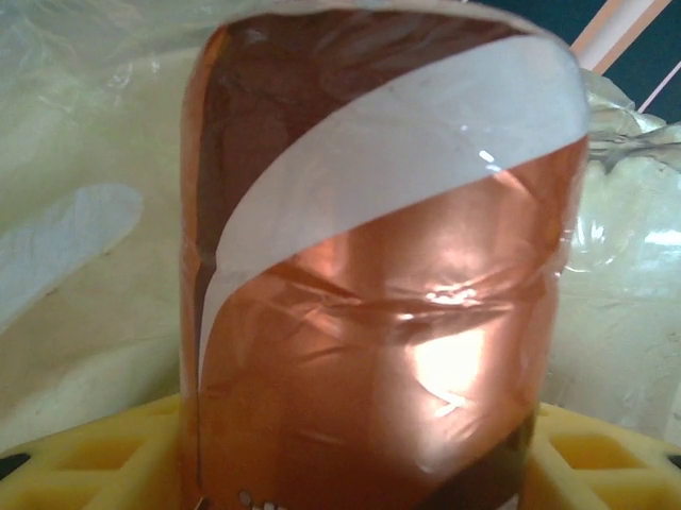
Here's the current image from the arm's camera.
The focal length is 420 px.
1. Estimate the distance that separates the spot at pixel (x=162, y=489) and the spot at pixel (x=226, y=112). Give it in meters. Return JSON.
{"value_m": 0.062}
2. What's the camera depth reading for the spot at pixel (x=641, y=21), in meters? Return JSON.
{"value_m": 0.298}
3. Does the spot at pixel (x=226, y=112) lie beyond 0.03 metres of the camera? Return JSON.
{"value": true}
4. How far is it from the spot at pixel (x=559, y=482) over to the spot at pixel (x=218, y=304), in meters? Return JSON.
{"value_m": 0.056}
